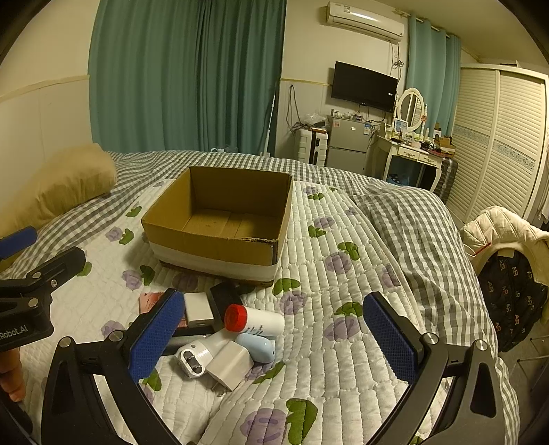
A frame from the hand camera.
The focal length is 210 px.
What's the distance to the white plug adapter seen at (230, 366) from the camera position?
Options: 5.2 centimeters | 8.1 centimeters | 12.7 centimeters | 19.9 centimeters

19.9 centimeters

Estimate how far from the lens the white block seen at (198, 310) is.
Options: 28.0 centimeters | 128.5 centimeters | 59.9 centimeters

28.0 centimeters

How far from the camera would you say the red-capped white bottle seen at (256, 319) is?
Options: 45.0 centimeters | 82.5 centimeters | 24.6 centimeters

24.6 centimeters

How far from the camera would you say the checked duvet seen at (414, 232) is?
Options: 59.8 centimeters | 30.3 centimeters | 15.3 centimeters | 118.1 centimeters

30.3 centimeters

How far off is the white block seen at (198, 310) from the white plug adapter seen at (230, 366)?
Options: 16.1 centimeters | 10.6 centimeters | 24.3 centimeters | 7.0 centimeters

10.6 centimeters

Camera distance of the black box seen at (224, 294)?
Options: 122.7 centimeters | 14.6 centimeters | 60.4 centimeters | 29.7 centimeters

29.7 centimeters

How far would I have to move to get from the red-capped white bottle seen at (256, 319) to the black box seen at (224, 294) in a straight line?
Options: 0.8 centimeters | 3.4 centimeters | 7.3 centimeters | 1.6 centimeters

7.3 centimeters

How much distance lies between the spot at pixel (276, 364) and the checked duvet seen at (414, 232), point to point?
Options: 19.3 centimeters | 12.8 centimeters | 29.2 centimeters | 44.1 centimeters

29.2 centimeters

